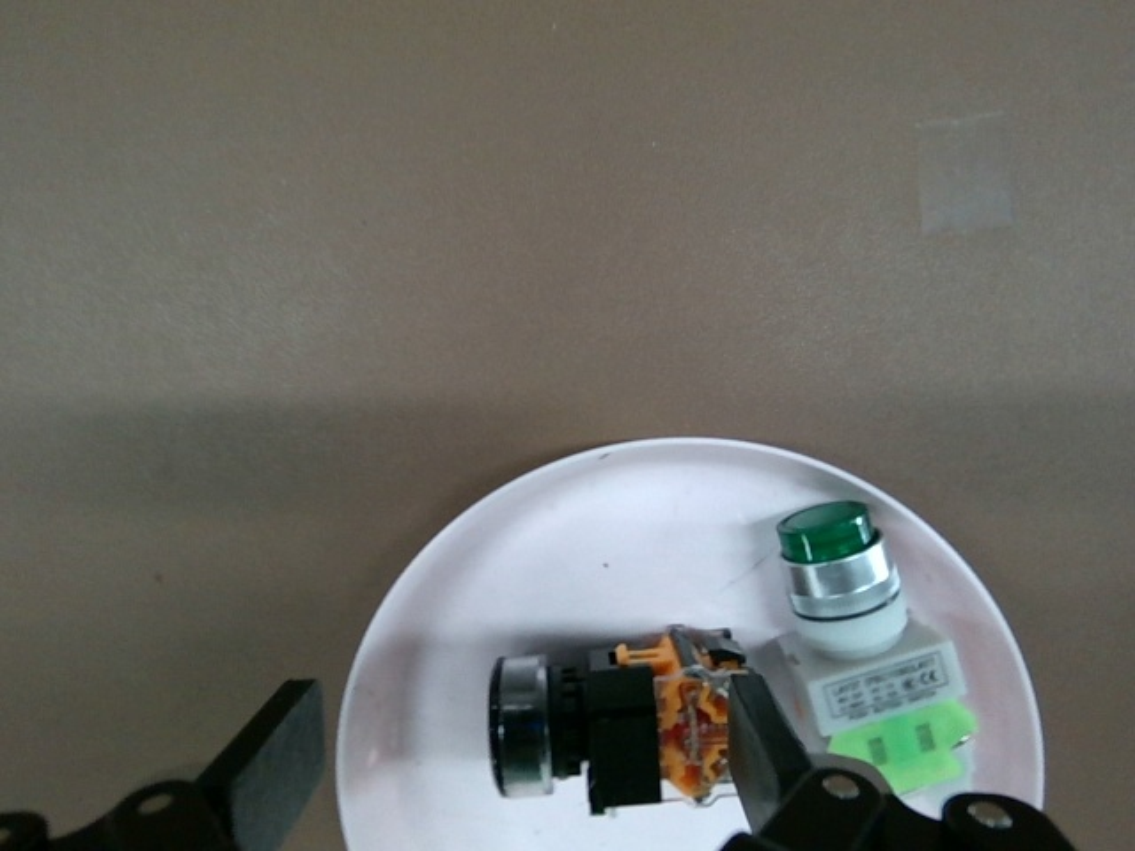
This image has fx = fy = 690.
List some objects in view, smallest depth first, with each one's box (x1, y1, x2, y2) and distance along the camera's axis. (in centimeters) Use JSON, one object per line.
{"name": "green indicator light", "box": [777, 502, 876, 564], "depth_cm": 16.8}
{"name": "white plate", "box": [337, 438, 1043, 851], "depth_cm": 19.1}

